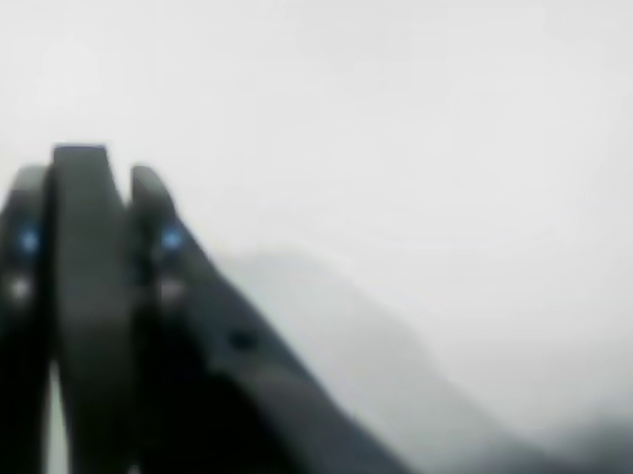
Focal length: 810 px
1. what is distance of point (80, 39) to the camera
15.2 cm
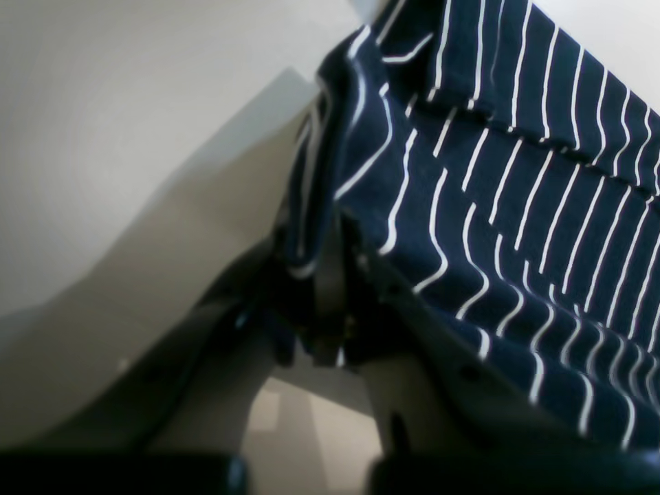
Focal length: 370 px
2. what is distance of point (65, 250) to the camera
13.9 cm
